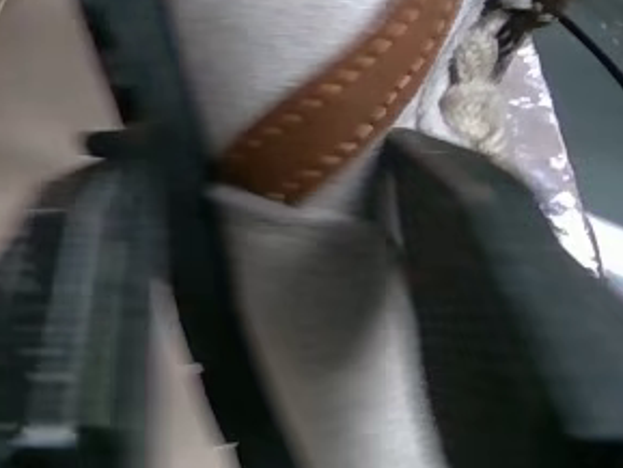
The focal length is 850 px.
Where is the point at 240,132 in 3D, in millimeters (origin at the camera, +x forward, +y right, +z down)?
(94, -8, -11)

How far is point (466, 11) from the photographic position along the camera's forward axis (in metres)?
0.097

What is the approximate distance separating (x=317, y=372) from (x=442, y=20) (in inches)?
1.74

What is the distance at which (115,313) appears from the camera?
0.068 metres

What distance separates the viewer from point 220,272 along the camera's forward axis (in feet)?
0.335

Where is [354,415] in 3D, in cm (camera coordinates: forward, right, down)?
(11.0, 0.5, 2.2)

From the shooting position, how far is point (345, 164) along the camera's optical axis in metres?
0.095

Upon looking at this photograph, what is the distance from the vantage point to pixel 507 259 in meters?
0.075

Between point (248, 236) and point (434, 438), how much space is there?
0.094 ft

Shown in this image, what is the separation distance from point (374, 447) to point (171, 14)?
0.059 metres

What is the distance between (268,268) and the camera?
0.330 ft

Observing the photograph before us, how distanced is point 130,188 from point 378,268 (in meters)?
0.032

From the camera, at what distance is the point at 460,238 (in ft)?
0.269

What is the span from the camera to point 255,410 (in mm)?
110

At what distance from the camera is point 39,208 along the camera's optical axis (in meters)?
0.080

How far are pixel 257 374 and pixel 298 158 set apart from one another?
0.029 meters

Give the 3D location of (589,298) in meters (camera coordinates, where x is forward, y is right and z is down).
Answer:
(0.072, 0.022, 0.005)
